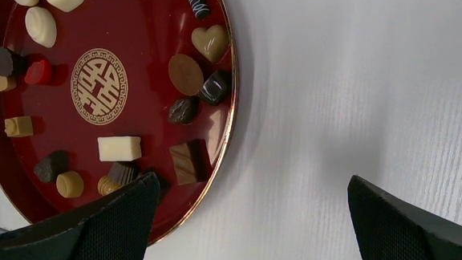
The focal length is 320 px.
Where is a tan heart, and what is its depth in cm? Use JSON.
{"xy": [211, 42], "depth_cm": 23.4}
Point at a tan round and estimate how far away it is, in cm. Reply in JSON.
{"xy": [99, 76], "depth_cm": 28.8}
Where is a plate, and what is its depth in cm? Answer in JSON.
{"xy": [134, 20], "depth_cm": 26.9}
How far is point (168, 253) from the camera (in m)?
0.28
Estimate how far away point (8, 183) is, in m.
0.32
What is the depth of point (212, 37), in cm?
23.4
